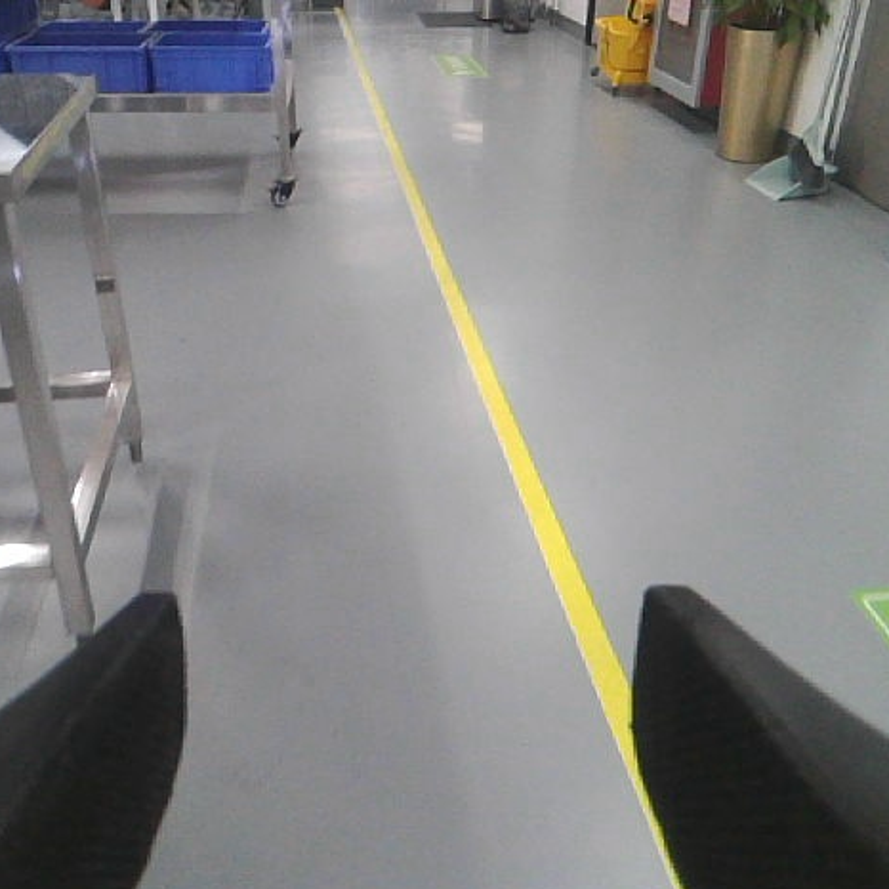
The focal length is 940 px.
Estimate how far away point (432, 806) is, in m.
1.266
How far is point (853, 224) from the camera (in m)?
3.399
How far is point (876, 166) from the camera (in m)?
3.550
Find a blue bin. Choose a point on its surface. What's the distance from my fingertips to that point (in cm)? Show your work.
Where the fingertips would meet: pixel (420, 652), depth ≈ 12.0 cm
Blue bin: pixel (193, 62), depth ≈ 327.6 cm
Forward = object depth - fingertip depth = 327.6 - 12.0 = 315.6 cm
Right of the fingertips ≈ -77.6 cm
Down from the fingertips ≈ -125.7 cm
Total distance = sqrt(forward^2 + right^2 + down^2) = sqrt(315.6^2 + (-77.6)^2 + (-125.7)^2) = 348.5 cm
